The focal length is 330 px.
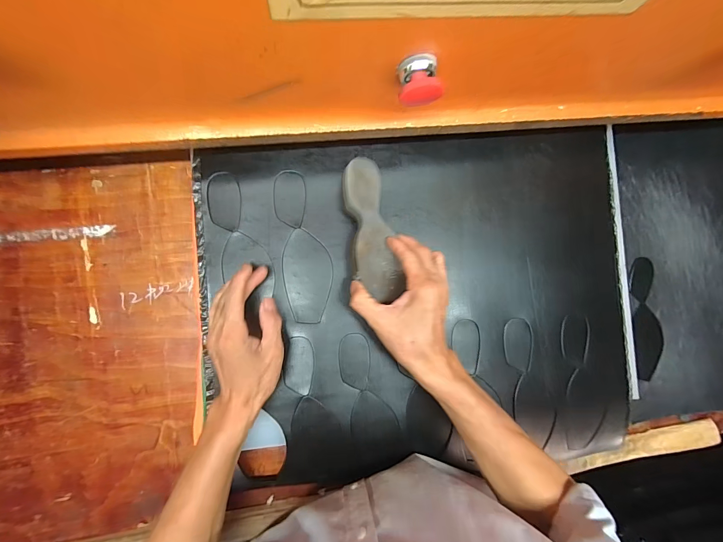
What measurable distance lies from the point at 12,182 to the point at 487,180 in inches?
24.66

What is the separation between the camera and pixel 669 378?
536 millimetres

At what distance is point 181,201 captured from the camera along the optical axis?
0.46 m

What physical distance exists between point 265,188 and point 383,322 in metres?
0.23

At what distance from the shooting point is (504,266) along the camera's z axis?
465mm

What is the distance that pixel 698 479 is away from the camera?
3.790 ft

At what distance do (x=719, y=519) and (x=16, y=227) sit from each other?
1981mm

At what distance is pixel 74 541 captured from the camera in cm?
42.2

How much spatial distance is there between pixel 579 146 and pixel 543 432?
41.4 centimetres

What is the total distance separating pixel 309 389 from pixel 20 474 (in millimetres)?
389

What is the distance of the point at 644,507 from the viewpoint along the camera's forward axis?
1.25 metres

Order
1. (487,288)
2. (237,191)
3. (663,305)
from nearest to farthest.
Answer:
(237,191) < (487,288) < (663,305)

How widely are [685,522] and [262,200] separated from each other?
1.75 metres

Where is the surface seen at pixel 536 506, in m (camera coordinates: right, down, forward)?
(0.176, 0.236, 0.331)

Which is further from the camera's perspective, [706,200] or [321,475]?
[706,200]

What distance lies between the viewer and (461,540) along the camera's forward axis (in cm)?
27.6

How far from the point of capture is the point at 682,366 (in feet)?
1.78

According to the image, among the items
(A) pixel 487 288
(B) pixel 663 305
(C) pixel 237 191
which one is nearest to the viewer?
(C) pixel 237 191

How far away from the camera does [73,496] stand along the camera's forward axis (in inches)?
17.00

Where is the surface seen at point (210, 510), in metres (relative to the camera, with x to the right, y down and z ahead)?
(-0.153, 0.241, 0.332)

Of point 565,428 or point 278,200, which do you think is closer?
point 278,200

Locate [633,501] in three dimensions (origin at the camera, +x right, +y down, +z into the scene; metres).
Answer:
(1.052, 0.892, 1.277)

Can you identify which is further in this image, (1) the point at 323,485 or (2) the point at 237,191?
(1) the point at 323,485
